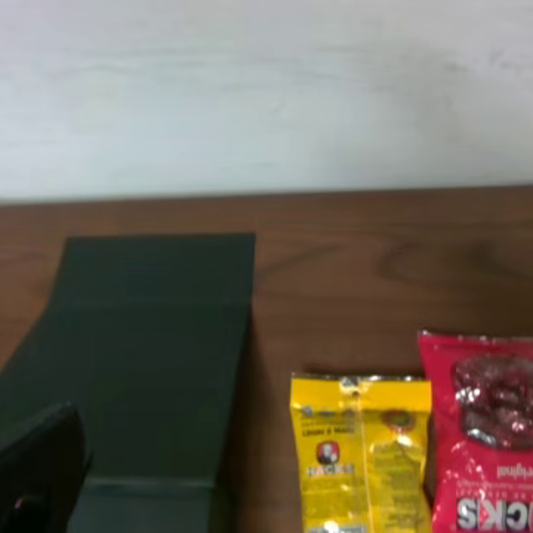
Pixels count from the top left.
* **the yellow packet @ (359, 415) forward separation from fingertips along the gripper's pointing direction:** 22.4 centimeters
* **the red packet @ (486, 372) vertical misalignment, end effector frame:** down by 16.7 centimeters
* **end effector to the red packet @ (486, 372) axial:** 24.3 centimeters
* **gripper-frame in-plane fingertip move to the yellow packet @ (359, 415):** right by 3.8 centimeters, then down by 19.5 centimeters
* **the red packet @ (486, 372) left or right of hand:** right
